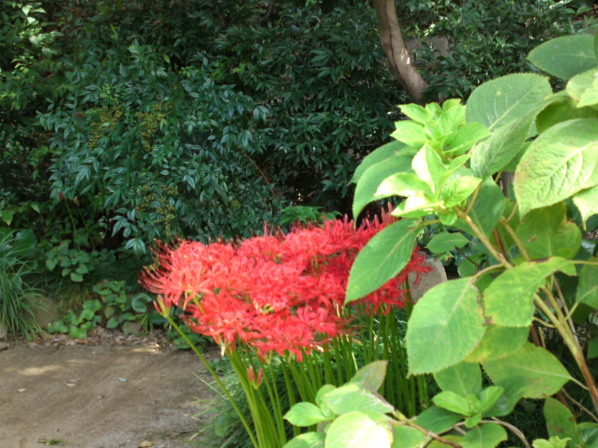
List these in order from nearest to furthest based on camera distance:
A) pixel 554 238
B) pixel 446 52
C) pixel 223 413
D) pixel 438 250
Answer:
pixel 554 238 → pixel 438 250 → pixel 223 413 → pixel 446 52

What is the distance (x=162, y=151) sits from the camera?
3.99 meters

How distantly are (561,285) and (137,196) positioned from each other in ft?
11.0

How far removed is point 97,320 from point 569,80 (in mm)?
4976

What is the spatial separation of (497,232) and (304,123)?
11.1 ft

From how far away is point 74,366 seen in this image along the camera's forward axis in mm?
4537

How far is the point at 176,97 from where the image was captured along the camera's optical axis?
4.37m

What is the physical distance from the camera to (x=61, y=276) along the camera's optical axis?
5.44 metres

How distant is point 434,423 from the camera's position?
3.45 feet

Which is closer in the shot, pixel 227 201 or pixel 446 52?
pixel 227 201

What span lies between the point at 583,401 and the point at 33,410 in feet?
11.1

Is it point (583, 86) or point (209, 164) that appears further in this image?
point (209, 164)

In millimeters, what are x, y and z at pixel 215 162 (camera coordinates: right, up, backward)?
(-636, 470, -4244)

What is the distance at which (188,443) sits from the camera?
3.12m

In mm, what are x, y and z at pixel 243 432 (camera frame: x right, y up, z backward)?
(-259, -971, -2586)

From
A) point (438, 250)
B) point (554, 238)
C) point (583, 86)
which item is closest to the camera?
point (583, 86)

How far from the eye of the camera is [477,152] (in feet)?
3.16

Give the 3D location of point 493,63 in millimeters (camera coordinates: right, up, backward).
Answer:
(1527, 1262, -4313)

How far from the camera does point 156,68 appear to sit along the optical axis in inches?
183

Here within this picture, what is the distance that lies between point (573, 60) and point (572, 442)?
2.63 ft

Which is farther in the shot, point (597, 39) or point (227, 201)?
point (227, 201)

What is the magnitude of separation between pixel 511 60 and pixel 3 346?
16.0 feet

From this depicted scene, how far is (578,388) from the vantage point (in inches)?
84.1
